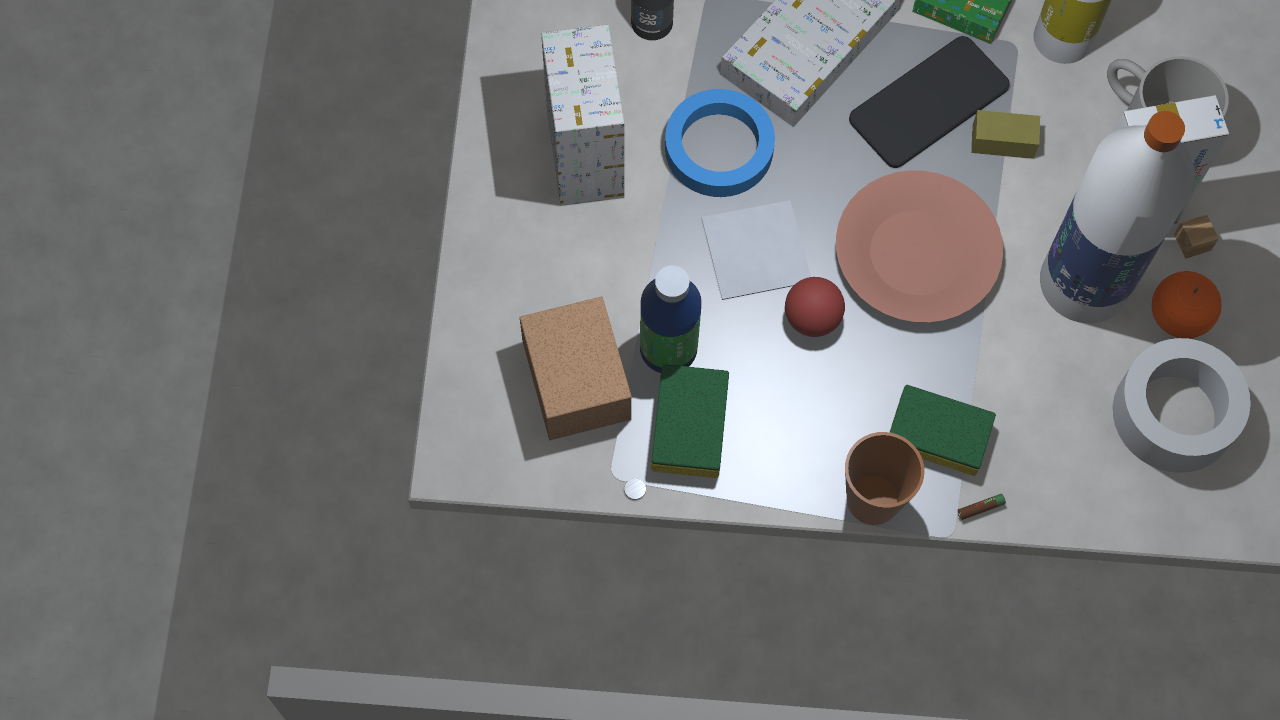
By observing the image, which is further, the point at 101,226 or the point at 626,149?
the point at 101,226

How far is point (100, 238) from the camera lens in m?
2.85

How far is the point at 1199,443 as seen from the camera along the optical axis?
1.81 metres

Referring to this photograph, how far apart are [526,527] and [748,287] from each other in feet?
2.86

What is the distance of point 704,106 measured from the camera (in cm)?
196.7

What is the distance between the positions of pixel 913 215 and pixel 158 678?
4.108 feet

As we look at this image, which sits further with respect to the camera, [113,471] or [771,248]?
[113,471]

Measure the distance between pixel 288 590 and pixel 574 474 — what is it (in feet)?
3.06

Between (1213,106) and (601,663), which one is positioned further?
(601,663)

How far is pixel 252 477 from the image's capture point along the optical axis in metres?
2.72

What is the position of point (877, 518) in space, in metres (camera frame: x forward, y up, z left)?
(1.800, -0.143, -0.214)

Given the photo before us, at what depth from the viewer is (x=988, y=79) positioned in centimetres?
199.6

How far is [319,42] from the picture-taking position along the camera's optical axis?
2.97m

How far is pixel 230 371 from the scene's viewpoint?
2.78 m

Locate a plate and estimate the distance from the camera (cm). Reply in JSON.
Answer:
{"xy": [919, 246], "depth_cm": 193.2}

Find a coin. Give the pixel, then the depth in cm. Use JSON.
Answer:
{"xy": [635, 489], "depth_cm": 184.1}

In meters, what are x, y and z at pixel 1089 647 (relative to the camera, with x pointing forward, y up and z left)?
(2.642, -0.380, -0.594)

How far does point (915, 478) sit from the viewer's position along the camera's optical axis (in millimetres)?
1777

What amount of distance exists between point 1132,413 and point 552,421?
0.53m
